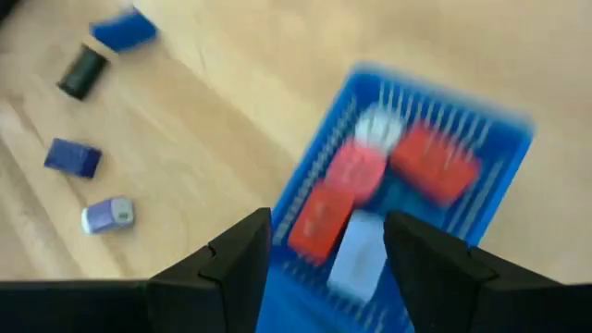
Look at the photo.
If the dark blue block near (72, 157) slid sideways at a constant speed, which way, right or left, would get it out of the photo later?

right

Suppose a hand presses on the camera-view left side of the dark blue block near (72, 157) and shoves it sideways; will the dark blue block near (72, 157) go toward the gripper or away from the gripper?

toward the gripper

